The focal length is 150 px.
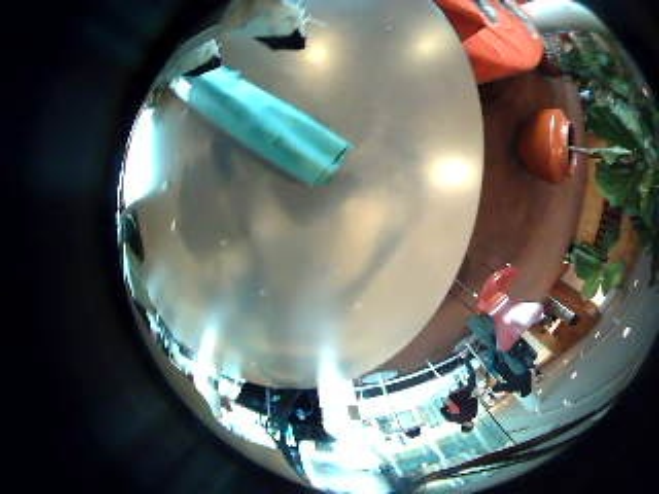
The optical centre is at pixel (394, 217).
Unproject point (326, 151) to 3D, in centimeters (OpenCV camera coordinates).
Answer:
(-3.6, -3.4, 7.2)

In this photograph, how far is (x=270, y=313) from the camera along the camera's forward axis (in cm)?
11.1

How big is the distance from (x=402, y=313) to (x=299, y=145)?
0.602 feet

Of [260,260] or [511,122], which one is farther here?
[511,122]

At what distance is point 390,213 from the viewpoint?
11.9 cm

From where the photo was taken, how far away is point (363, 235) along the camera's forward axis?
0.118m

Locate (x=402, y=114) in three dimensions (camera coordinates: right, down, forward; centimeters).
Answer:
(0.5, -7.4, 9.8)

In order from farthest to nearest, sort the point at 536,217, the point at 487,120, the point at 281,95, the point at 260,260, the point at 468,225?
the point at 536,217 → the point at 487,120 → the point at 468,225 → the point at 260,260 → the point at 281,95

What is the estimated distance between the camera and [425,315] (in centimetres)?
17.5

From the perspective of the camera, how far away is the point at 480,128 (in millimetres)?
121

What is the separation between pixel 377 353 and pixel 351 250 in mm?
177

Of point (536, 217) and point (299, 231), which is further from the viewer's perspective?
point (536, 217)

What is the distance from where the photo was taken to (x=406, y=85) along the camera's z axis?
9.1cm

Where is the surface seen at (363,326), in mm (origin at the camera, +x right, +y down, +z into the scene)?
(-35, 121, 148)

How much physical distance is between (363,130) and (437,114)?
0.198 ft

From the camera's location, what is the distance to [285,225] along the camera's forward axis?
0.097 metres

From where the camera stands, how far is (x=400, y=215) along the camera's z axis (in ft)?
0.401

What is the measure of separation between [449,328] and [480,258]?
3.873 ft

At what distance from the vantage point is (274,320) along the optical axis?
11.4 cm

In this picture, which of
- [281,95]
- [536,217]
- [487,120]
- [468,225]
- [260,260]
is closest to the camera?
[281,95]

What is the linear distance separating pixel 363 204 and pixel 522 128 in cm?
179.2

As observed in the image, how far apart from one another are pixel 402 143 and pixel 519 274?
2.878 metres

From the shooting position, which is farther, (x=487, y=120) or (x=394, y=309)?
(x=487, y=120)
